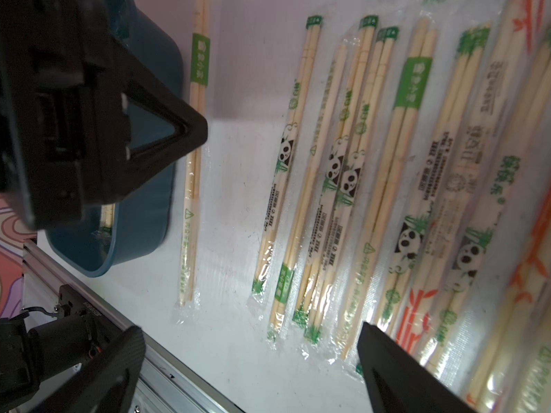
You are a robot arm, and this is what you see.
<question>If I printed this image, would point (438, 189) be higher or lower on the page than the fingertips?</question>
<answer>Higher.</answer>
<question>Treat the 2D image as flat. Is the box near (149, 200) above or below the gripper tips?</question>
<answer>Above.</answer>
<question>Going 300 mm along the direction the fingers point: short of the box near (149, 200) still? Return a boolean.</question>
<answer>False</answer>
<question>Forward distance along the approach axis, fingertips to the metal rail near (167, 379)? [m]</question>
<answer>Approx. 0.089 m.</answer>
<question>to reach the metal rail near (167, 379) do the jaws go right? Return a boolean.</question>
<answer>False</answer>
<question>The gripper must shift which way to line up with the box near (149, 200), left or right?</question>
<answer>Left.</answer>
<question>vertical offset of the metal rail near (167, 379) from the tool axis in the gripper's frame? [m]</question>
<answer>Down 0.191 m.</answer>
